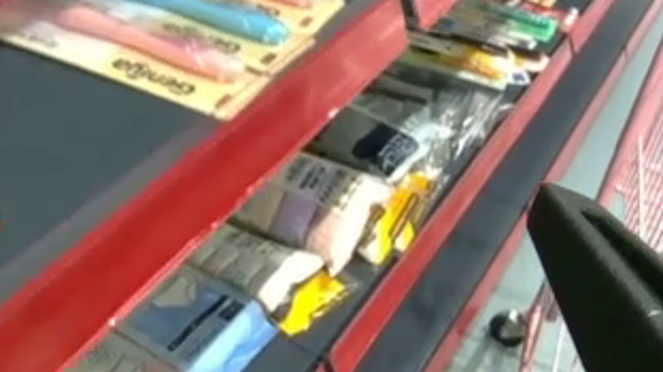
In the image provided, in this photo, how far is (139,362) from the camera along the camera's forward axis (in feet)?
2.159

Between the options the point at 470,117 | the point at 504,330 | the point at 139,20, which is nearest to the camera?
the point at 139,20

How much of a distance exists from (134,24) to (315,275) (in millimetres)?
471

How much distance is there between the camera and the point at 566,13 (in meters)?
1.380

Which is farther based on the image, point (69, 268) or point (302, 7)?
point (302, 7)

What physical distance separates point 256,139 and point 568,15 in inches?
45.67

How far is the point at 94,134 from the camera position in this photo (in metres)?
0.311

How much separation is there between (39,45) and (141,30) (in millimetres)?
57

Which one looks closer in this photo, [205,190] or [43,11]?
[205,190]

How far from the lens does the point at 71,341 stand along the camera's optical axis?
0.851ft

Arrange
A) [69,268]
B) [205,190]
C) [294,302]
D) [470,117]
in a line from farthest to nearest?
[470,117]
[294,302]
[205,190]
[69,268]

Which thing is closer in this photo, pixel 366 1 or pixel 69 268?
pixel 69 268

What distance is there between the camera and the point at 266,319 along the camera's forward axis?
0.738m

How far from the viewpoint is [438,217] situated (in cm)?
94.7

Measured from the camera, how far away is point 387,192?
851mm

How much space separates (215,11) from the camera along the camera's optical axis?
1.306ft

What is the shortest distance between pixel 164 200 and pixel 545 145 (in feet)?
5.037

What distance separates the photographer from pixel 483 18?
1.324 metres

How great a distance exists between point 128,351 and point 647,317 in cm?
63.2

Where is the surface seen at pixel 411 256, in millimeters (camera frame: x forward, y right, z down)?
(886, 94, 88)

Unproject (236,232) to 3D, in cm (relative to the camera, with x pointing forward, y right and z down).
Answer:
(81.9, -11.4, 5.5)

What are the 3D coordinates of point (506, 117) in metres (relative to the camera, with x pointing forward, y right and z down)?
(1.122, 0.258, -0.101)

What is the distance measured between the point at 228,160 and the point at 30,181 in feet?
0.304
